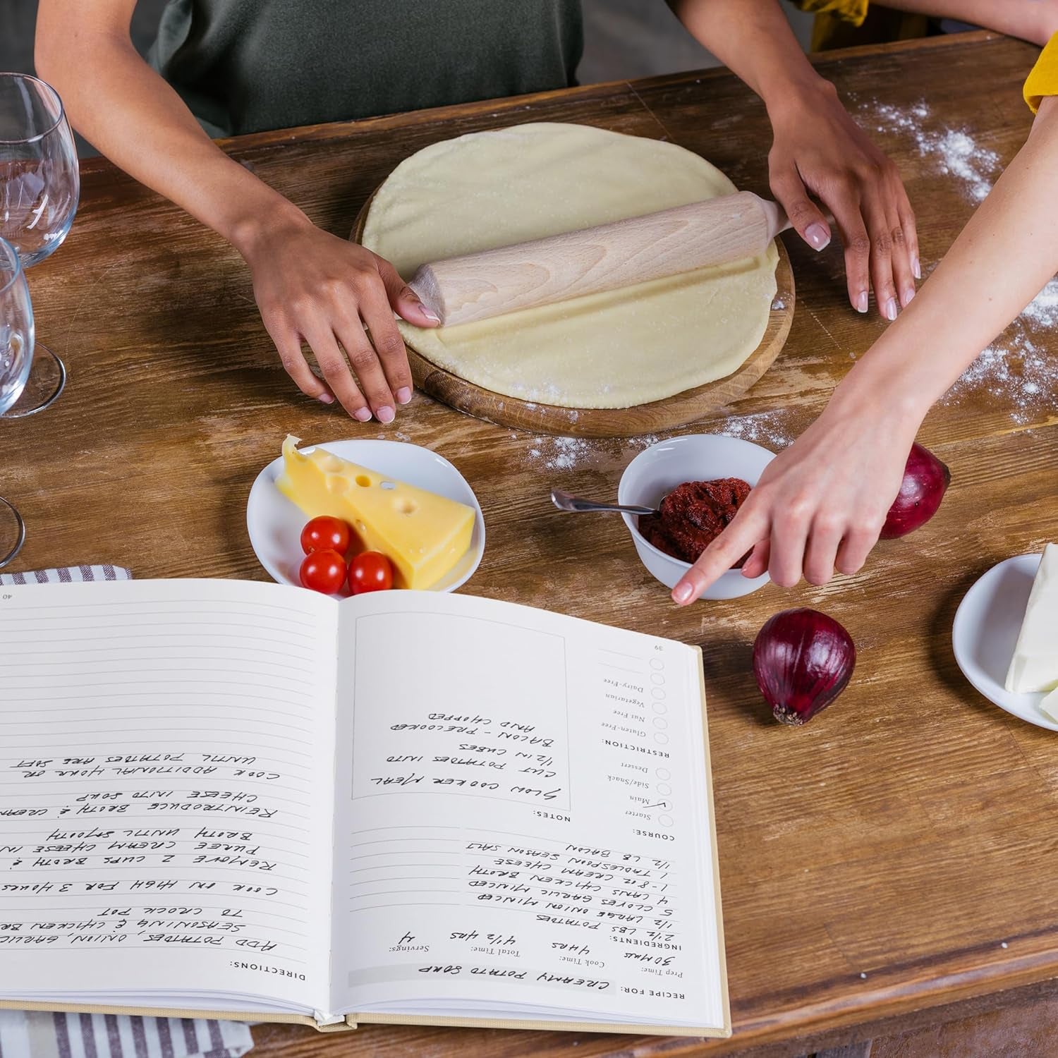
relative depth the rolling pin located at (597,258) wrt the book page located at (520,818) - 11 inches
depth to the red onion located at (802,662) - 36 inches
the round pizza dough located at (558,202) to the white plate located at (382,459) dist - 11 inches
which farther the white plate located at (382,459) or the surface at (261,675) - The white plate located at (382,459)
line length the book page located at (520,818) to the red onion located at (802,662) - 7 inches
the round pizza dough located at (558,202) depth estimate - 47 inches
